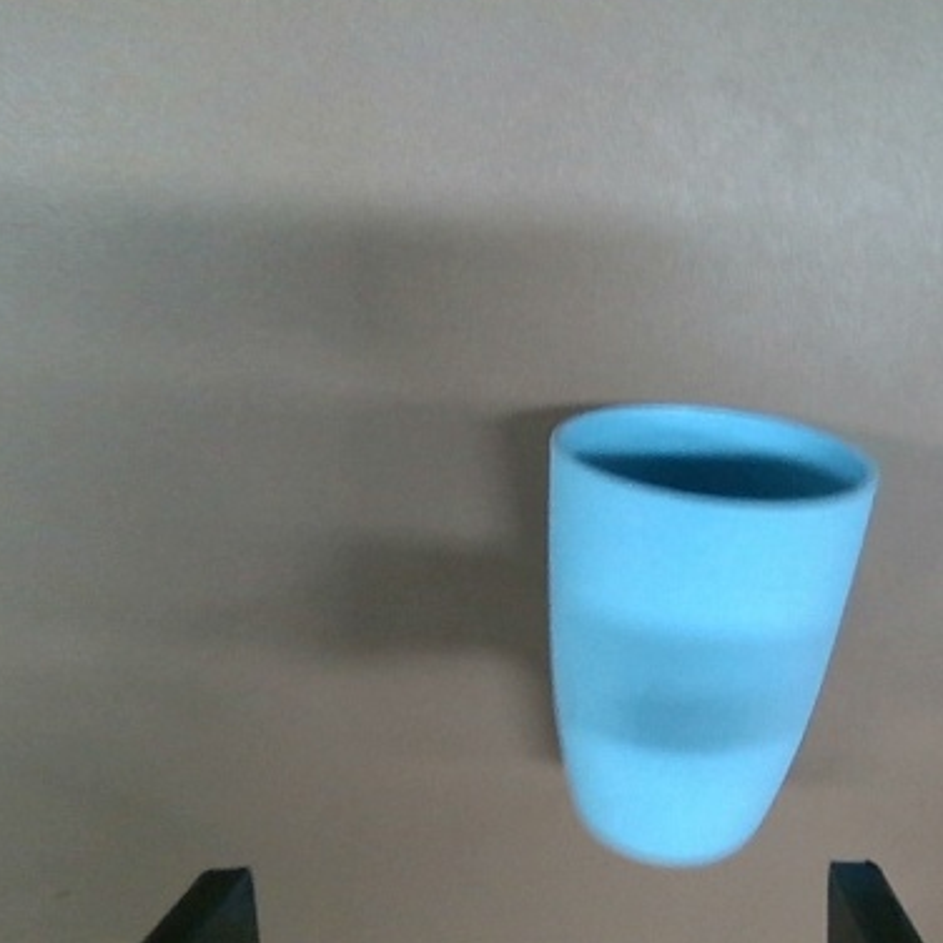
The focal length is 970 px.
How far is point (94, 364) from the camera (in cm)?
27.1
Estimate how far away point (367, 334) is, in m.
0.27
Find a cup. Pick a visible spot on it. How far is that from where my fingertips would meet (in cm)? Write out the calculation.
Where the fingertips would meet: at (544, 881), depth ≈ 16.4 cm
Cup: at (711, 525), depth ≈ 20.4 cm
Forward = object depth - fingertip depth = 20.4 - 16.4 = 4.0 cm
Right of the fingertips ≈ 3.2 cm
Down from the fingertips ≈ -6.0 cm
Distance = √(forward² + right² + down²) = √(4.0² + 3.2² + (-6.0)²) = 7.9 cm
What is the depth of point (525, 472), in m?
0.28
